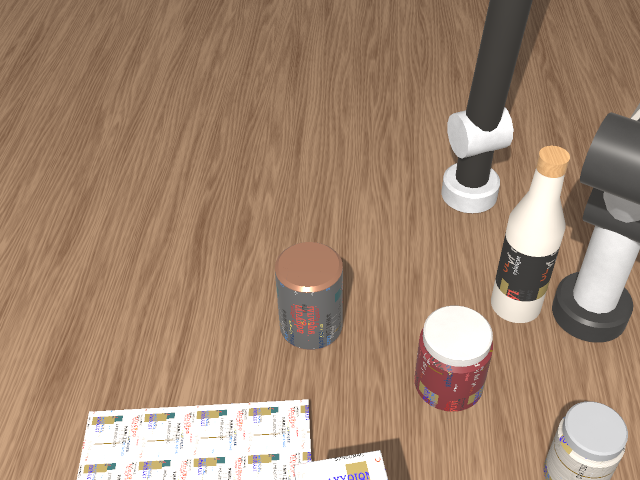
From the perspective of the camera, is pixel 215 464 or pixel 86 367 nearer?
pixel 215 464

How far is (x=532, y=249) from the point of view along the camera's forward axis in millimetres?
815

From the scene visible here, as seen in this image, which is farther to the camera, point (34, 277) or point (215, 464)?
point (34, 277)

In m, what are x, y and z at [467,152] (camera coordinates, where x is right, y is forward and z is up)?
(0.185, 0.957, 0.110)

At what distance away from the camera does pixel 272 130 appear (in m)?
1.171

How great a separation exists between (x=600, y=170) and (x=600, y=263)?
7.90 inches

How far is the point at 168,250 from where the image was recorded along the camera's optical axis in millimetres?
997

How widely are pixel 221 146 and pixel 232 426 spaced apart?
491 mm

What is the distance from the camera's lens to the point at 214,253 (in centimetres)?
99.2

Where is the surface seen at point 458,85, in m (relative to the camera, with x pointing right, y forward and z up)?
(0.226, 1.247, 0.252)

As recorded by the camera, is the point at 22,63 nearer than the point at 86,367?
No

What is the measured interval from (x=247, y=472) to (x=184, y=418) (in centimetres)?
9.3

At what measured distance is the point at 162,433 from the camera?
0.786 meters

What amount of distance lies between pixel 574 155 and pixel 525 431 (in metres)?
0.479

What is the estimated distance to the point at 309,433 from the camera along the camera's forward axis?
0.783 m

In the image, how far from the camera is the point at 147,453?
0.771m

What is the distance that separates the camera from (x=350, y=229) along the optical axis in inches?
40.08
